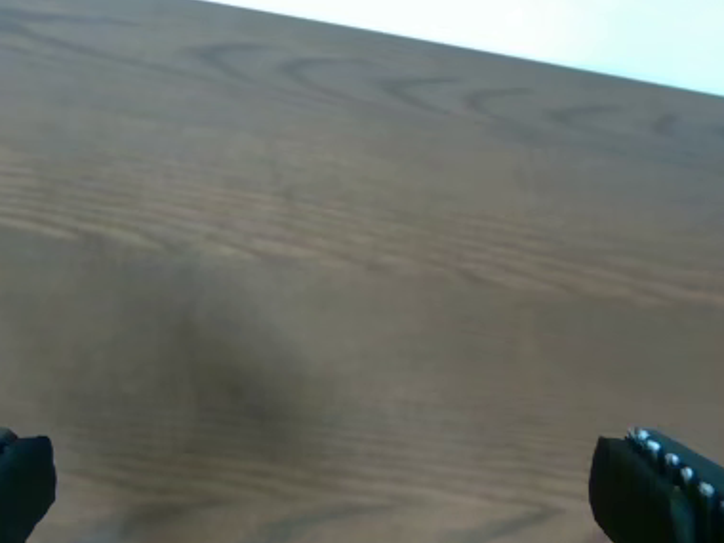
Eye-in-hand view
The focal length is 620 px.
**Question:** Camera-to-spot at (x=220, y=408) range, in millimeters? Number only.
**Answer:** 403

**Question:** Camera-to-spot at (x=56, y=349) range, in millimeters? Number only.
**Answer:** 397

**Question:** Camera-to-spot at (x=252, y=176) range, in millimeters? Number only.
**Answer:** 530

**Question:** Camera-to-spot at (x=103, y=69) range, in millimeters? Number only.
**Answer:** 561

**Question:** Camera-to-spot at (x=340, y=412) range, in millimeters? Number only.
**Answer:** 424

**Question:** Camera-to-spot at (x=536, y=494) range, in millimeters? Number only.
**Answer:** 429

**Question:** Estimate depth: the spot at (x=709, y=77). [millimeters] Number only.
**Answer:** 799

